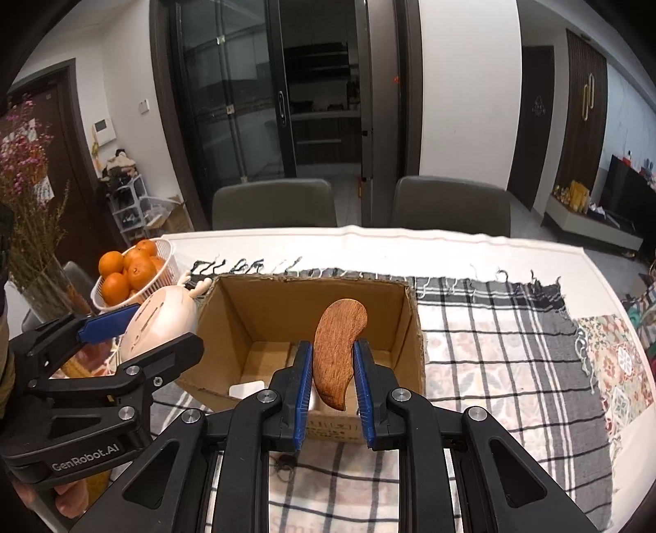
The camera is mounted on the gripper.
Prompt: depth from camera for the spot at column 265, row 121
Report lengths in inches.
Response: about 48.5 in

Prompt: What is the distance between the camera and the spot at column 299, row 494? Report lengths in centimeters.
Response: about 22.2 cm

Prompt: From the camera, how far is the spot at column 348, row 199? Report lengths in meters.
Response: about 2.382 m

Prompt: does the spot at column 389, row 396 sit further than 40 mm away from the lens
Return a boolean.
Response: true

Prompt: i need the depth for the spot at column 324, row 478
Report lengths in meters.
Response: about 0.238 m

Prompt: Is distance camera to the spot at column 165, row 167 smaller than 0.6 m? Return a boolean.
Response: false

